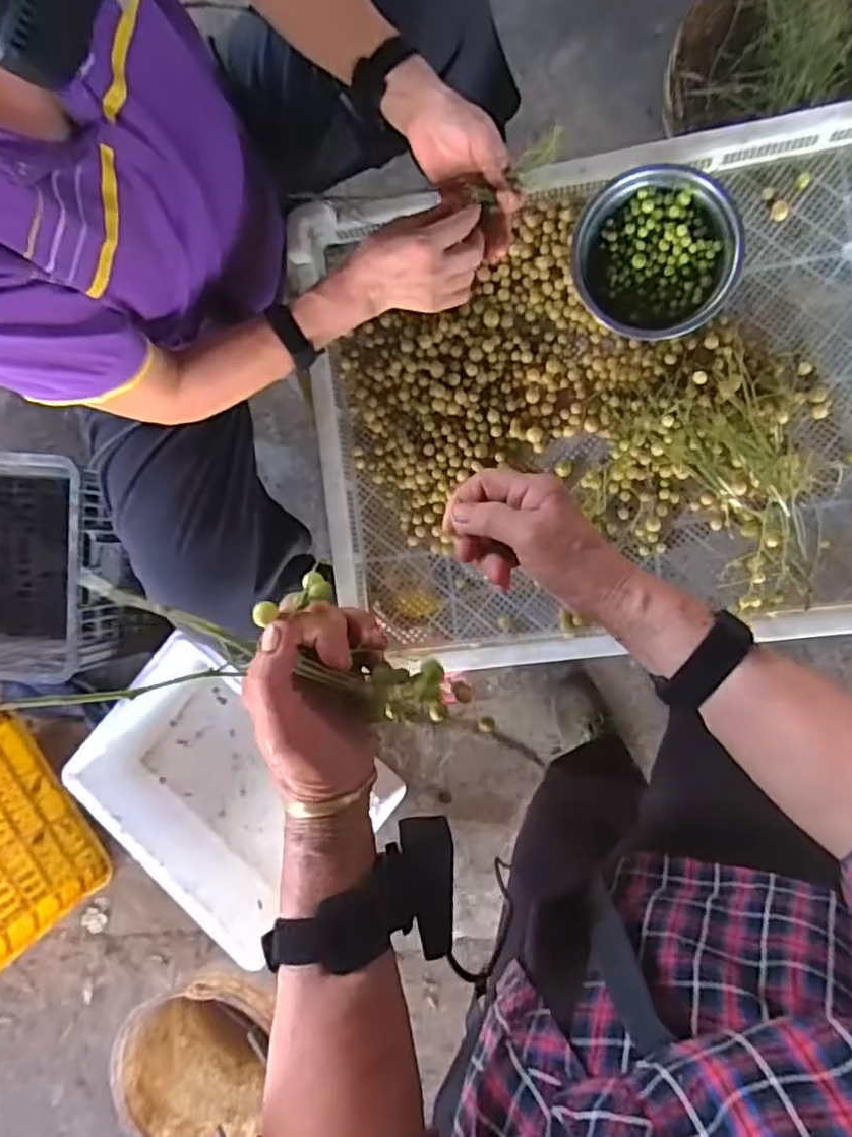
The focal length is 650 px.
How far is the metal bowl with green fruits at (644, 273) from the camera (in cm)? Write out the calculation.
Endpoints: (657, 163), (657, 340)
Physical span ≈ 20.3 cm
Span in the image = 340 − 163 = 177 px
Depth = focal length × physical span ÷ span in the image = 650 × 20.3 ÷ 177 = 74.5 cm
